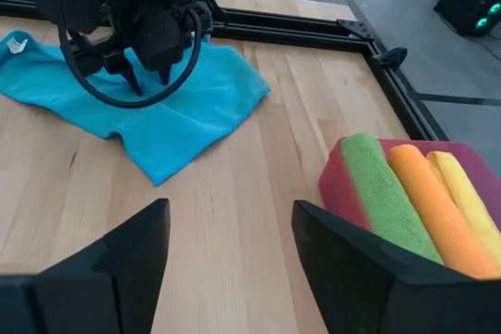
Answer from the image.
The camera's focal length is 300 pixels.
the orange roll at [465, 256] offset from fingertips along pointing direction: 14.0 cm
approach-axis distance from fingertips to the green microfiber towel at [395, 222]: 15.2 cm
the orange roll at [465, 256] side relative to gripper (left/right): right
the green microfiber towel at [395, 222] vertical alignment error from the gripper axis, hand camera: 9.3 cm down
the green microfiber towel at [395, 222] L-R distance from jaws: 17.0 cm to the right
